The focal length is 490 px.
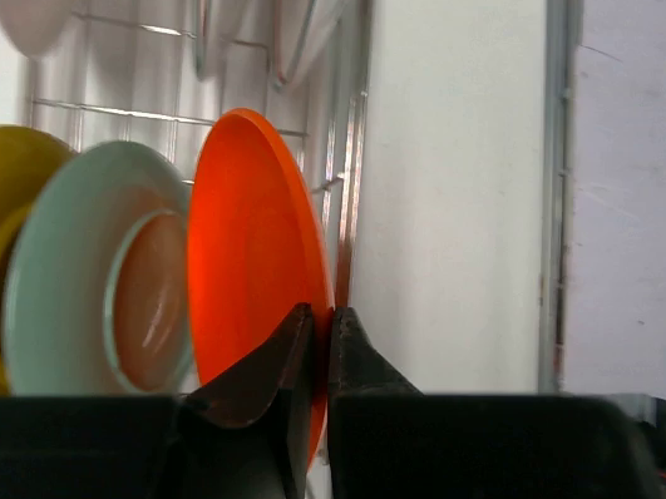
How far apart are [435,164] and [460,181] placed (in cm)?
2.4

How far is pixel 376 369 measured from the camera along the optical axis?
0.302 ft

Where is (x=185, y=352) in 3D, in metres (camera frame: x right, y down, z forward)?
(-0.067, 0.047, 0.222)

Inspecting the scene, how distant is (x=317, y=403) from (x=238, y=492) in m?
0.073

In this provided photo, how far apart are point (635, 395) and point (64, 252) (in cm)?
44.2

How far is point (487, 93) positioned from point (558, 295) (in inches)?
6.77

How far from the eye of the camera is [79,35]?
12.41 inches

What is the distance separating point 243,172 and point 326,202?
167 millimetres

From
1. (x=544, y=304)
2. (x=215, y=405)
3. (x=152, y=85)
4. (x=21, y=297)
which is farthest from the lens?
(x=544, y=304)

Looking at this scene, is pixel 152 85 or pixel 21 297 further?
pixel 152 85

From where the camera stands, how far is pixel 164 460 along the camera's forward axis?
36mm

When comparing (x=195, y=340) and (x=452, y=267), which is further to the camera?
(x=452, y=267)

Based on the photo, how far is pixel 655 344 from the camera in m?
0.413

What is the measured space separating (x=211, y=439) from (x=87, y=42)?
343 millimetres

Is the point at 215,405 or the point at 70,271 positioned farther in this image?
the point at 70,271

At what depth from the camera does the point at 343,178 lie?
0.357 metres

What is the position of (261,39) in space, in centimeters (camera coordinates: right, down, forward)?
(-4.9, -14.3, 33.9)

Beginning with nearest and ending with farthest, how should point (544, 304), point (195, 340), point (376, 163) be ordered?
1. point (195, 340)
2. point (376, 163)
3. point (544, 304)

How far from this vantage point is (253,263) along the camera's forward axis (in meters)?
0.194

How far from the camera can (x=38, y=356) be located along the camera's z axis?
0.164 m

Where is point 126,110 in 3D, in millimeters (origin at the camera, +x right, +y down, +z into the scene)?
(-133, -89, 321)

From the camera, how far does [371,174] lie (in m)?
0.363

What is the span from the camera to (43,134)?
0.224m
